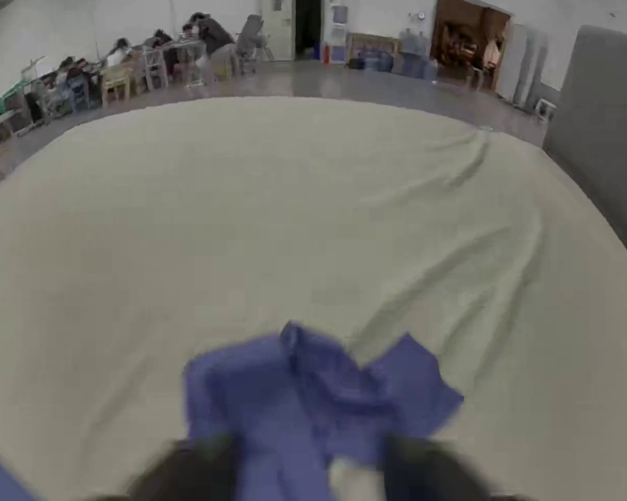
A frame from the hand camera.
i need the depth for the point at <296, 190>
16.5in
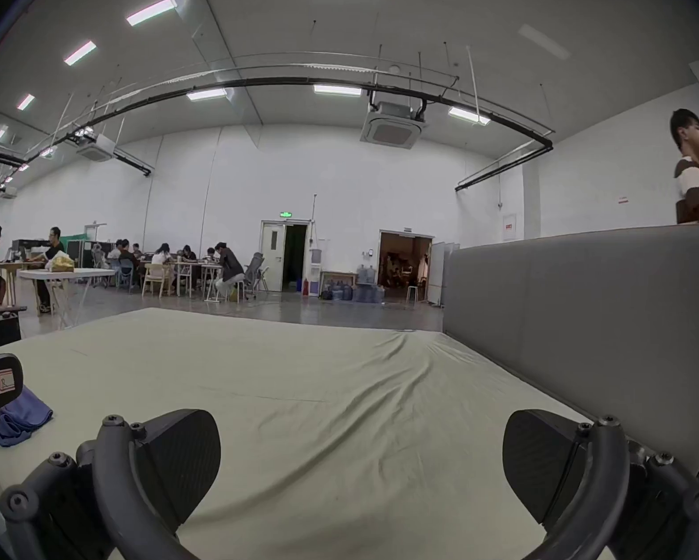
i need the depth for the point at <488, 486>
11.1in
